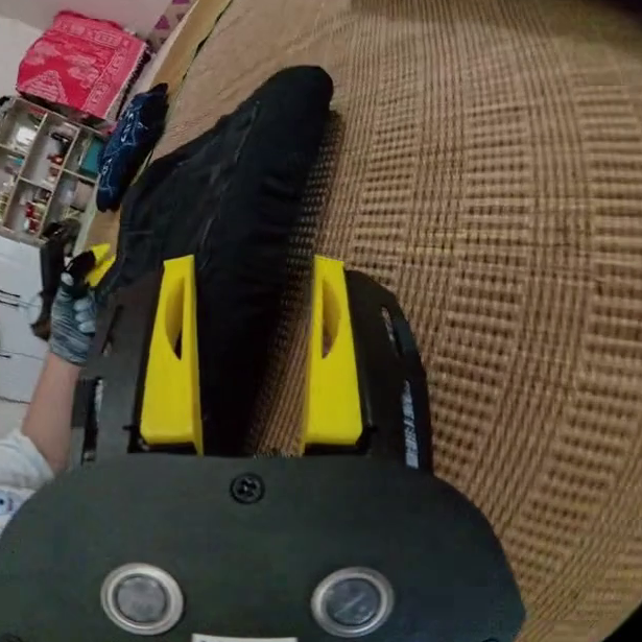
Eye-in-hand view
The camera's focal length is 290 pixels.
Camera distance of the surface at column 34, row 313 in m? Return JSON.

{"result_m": 1.6}

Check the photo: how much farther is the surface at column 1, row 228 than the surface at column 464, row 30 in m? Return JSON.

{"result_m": 1.2}

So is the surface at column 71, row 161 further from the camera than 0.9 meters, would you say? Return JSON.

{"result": true}

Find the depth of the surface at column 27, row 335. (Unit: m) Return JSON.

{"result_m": 1.6}

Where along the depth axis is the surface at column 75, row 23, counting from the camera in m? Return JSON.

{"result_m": 1.0}

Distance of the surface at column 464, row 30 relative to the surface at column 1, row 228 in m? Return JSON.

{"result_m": 3.0}

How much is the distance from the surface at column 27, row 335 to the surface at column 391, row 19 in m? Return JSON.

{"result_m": 2.8}

